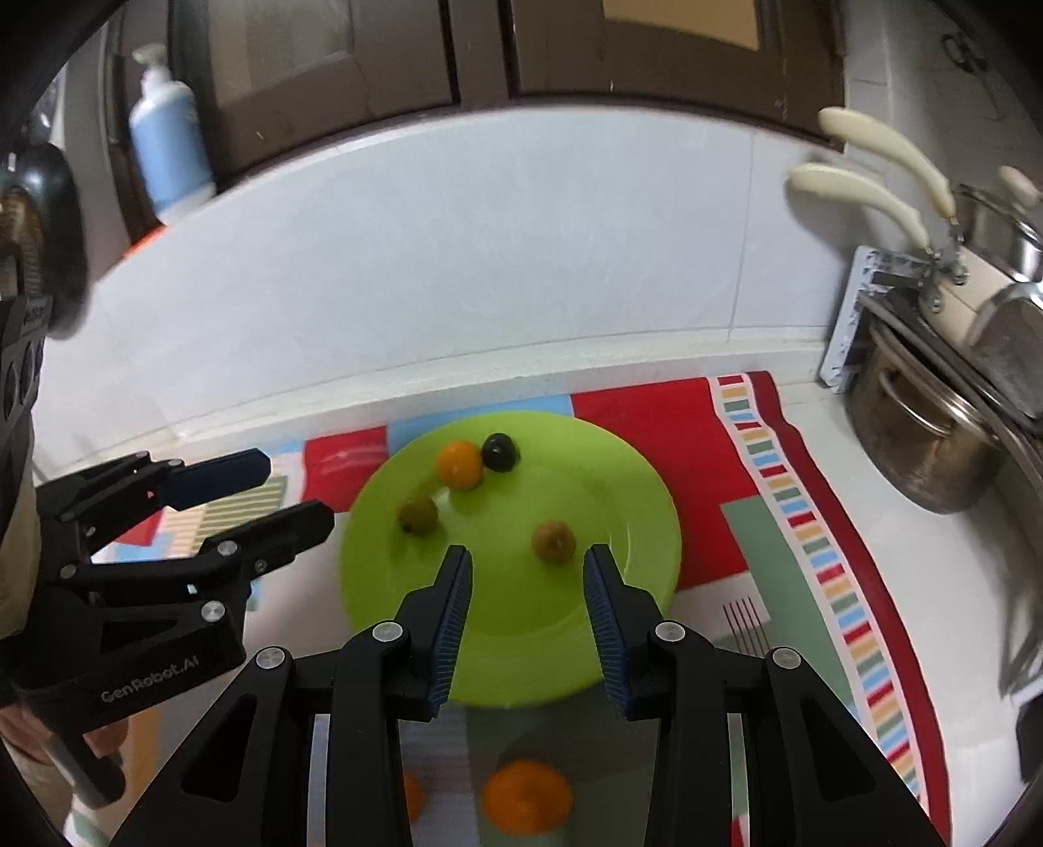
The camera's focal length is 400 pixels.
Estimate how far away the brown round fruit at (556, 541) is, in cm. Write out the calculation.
Real span ≈ 2.6 cm
Edge pixels: (532, 541), (575, 541)
Span in pixels = 575 - 532 = 43 px
Distance from the camera = focal length × real span / span in pixels = 400 × 2.6 / 43 = 24.2 cm
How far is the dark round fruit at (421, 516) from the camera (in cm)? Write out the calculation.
Real span ≈ 2.7 cm
Edge pixels: (397, 516), (437, 516)
Span in pixels = 437 - 397 = 40 px
Distance from the camera = focal length × real span / span in pixels = 400 × 2.7 / 40 = 27.0 cm
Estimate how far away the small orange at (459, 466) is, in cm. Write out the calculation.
Real span ≈ 3.5 cm
Edge pixels: (459, 440), (459, 490)
Span in pixels = 490 - 440 = 50 px
Distance from the camera = focal length × real span / span in pixels = 400 × 3.5 / 50 = 28.0 cm
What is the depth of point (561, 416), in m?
0.315
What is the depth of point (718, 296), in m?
0.303
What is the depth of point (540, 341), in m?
0.320
